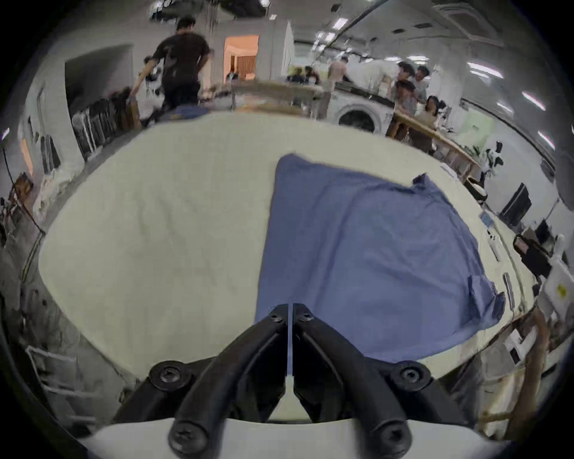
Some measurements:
From the camera's viewpoint, is the point at (288, 295) closer in than the point at (423, 168)? (Y/N) -> Y
Say whether the point at (414, 121) is located less than 99 inches from the camera that shot this. (Y/N) -> Y
distance camera the point at (252, 314) -> 7.3 inches
What's the distance from my viewpoint to the point at (358, 315)? -> 7.8 inches
I need the actual distance from the point at (423, 168) to the point at (358, 315), not the on-screen one. -> 32.9 inches
Depth of the point at (193, 323) from the viewer? -> 6.5 inches
